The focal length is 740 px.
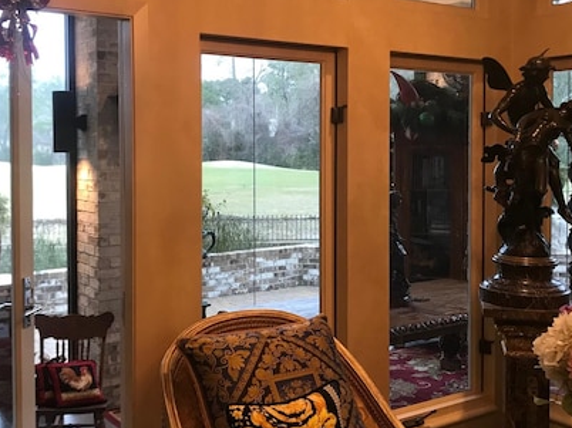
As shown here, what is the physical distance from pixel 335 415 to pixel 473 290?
1771 millimetres

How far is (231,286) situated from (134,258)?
58cm

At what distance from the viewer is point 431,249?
12.7 ft

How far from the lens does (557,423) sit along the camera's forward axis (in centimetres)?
386

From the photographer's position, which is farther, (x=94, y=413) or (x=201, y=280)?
(x=94, y=413)

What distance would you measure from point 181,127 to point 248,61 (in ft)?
1.65

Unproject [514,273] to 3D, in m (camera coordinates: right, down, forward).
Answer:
(1.01, 0.26, 3.30)

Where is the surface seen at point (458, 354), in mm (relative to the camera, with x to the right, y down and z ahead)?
(931, 757, 4036)

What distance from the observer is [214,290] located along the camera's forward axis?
3197mm

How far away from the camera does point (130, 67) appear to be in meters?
2.74

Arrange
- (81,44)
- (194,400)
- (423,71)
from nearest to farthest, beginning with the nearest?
(194,400) → (423,71) → (81,44)

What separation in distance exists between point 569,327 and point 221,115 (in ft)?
6.00

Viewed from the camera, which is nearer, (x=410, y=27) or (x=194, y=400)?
(x=194, y=400)

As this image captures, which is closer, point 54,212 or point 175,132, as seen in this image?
point 175,132

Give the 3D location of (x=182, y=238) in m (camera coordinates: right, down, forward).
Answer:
(-0.41, 0.09, 2.91)

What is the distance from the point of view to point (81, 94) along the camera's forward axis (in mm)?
5096

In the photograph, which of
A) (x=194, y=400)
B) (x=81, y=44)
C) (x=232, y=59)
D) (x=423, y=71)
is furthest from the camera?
(x=81, y=44)

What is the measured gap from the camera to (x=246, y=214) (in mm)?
3259

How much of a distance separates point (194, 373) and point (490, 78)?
1918 mm

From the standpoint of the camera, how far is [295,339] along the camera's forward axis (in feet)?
8.68

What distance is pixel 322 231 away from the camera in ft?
11.2

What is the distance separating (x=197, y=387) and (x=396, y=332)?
58.4 inches

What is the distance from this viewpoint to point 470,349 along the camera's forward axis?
406cm
